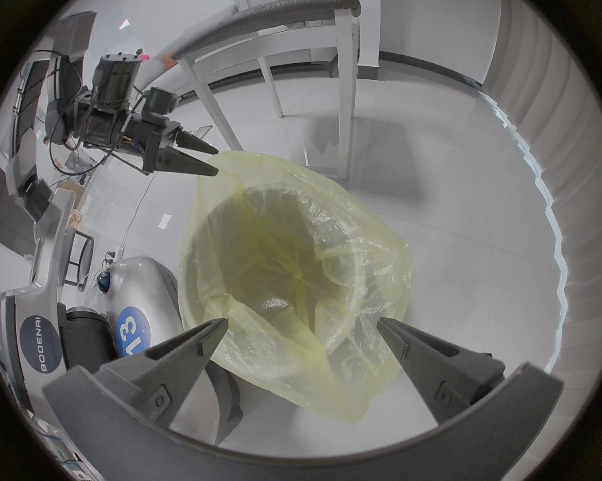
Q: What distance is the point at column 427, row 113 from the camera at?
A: The range from the camera to the point at column 427, row 113 is 54.6 cm.
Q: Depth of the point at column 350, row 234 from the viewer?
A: The point at column 350, row 234 is at a depth of 16.2 cm.
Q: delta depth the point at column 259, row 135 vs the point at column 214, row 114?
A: The depth of the point at column 259, row 135 exceeds that of the point at column 214, row 114 by 30.9 cm.
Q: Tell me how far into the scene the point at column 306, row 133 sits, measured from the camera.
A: Along the camera's viewing axis, the point at column 306, row 133 is 58.7 cm out.
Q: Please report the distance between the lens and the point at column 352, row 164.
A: The distance from the camera to the point at column 352, row 164 is 48.8 cm.
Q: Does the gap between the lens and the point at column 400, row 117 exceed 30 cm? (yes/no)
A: Yes
